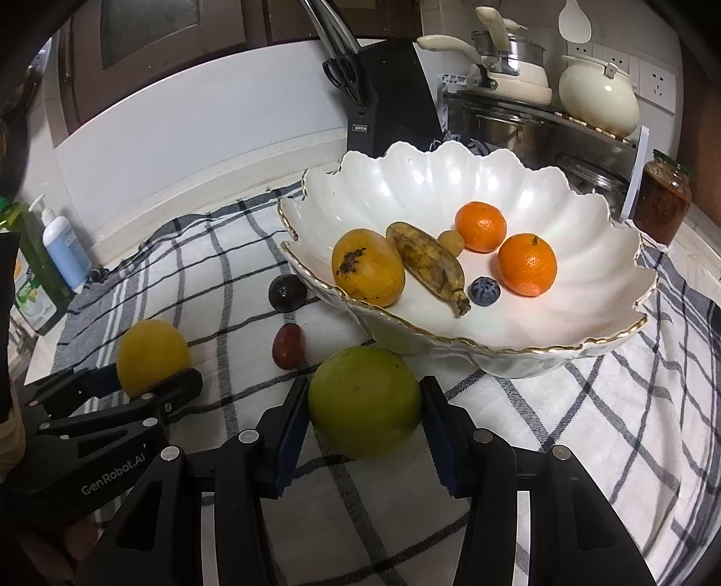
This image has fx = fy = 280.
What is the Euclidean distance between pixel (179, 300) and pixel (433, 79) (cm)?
Roughly 56.0 centimeters.
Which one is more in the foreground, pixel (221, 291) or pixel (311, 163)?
Pixel (221, 291).
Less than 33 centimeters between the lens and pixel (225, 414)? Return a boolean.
True
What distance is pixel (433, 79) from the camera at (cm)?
Roughly 38.8 centimeters.
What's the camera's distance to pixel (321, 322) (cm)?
Roughly 19.3 centimeters.
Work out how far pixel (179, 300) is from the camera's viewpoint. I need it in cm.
Roughly 22.6 centimeters.
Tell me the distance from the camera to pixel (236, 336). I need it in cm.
Roughly 19.0 centimeters.
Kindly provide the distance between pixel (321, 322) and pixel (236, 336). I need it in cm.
Roughly 6.6 centimeters.
